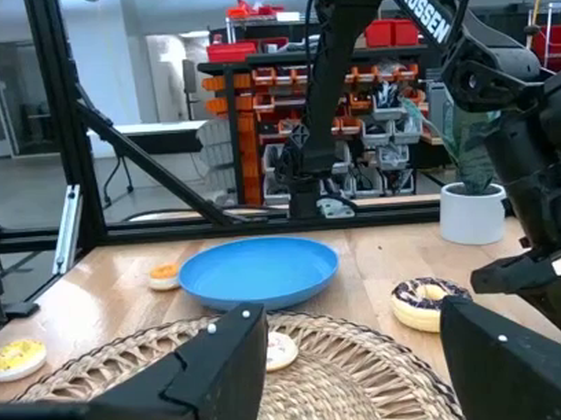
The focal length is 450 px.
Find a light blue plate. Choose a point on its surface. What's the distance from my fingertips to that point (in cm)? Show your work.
Where the fingertips would meet: at (359, 318), depth: about 10.9 cm
Light blue plate: at (272, 271), depth: about 59.3 cm
Ahead = object depth - fingertip depth = 59.3 - 10.9 = 48.4 cm
Right of the fingertips: about -6.8 cm
Down from the fingertips: about 2.0 cm
Straight-line distance = sqrt(ahead^2 + right^2 + down^2) = sqrt(48.4^2 + (-6.8)^2 + 2.0^2) = 48.9 cm
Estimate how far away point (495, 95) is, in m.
0.388
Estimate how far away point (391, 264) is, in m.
0.612
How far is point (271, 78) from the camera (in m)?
2.357
